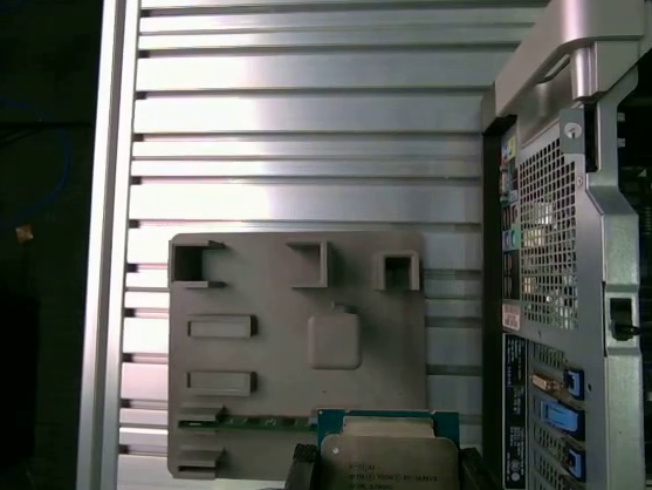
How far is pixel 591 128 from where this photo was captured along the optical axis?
24.3 cm

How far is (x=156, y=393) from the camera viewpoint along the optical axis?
40.0cm

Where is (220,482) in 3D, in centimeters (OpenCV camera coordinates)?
(-9.0, 20.3, 39.1)

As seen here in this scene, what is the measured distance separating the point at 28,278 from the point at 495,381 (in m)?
1.291

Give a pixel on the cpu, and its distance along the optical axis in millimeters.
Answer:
(386, 474), 140 millimeters

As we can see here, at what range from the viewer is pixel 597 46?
232 mm

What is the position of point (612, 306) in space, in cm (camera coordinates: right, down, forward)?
(13.5, 2.9, 22.0)

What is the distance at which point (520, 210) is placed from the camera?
33.2cm

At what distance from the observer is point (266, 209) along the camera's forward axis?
0.406 metres

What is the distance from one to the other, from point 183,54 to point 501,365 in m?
0.383

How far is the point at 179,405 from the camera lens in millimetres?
390

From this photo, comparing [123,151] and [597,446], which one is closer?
[597,446]

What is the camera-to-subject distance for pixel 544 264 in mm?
288

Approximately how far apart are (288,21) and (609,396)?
0.374 metres

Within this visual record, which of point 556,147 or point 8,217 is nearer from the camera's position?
point 556,147

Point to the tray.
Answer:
(294, 311)

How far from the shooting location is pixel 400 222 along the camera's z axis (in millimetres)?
396

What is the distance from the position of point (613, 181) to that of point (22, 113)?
1472 mm

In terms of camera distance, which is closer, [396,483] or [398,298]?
[396,483]
